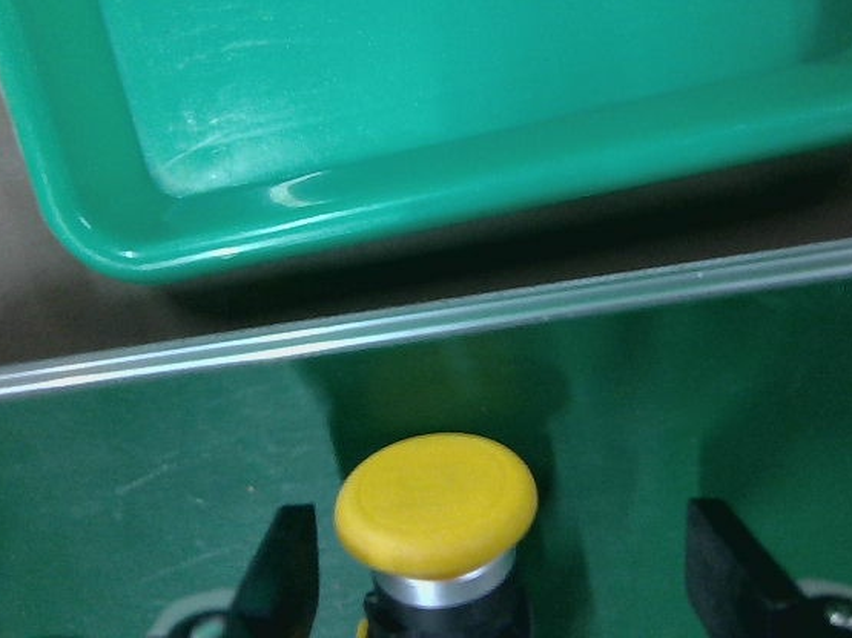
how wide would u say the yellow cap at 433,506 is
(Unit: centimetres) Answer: 4cm
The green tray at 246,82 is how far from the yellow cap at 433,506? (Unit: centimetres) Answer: 13cm
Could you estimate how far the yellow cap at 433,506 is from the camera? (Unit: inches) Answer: 5in
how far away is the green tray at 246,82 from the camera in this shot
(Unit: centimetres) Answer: 21cm
